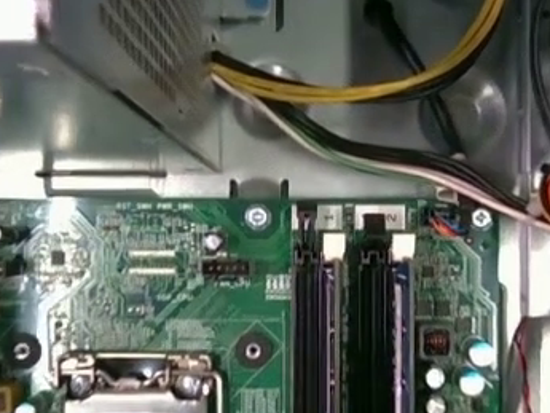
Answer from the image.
From where this photo was taken, how far away is the spot at 192,11? (in centimeters) No need to be exact.
16
Please report the distance between the lens and the spot at 93,324. (in centimeters) No need to be exact.
21
What's the z-distance of the spot at 252,310 from the camera? (in centimeters) No need to be exact.
20
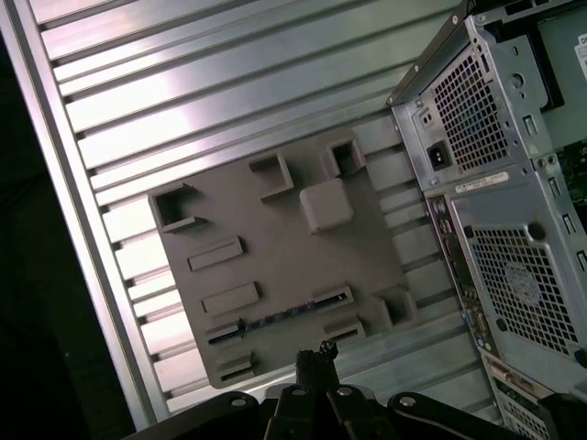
From where this photo was taken, how far away is the spot at 448,196? (in centimeters) No need to be exact.
31
Please report the distance between the lens and the spot at 93,25. (in centimeters) No need to be exact.
37
What's the z-distance of the spot at 28,235 from the camera? (in centimeters) No need to be exact.
117
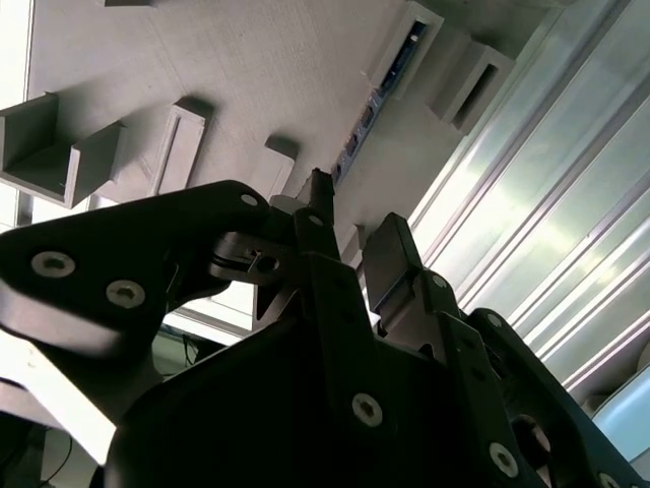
From where this photo was taken, how far away is the spot at 575,43? (in centimeters) No need to be exact.
19
Please report the distance between the lens and the spot at 414,344. (in centimeters) No need to be exact.
10
What's the z-distance of the spot at 325,92 from the camera? (in centimeters) No need to be exact.
20
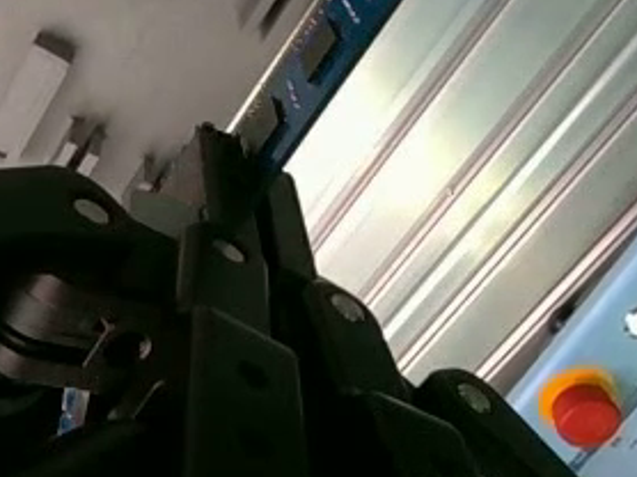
From where this photo was taken, how far away is the spot at 58,136? (in centimeters) No need to be exact.
39
Please report the distance between the lens and the spot at 459,118. (in centimeters) No need to be exact.
42
What's the z-distance of the spot at 537,464 from the camera? (in centimeters) No need to be exact.
12
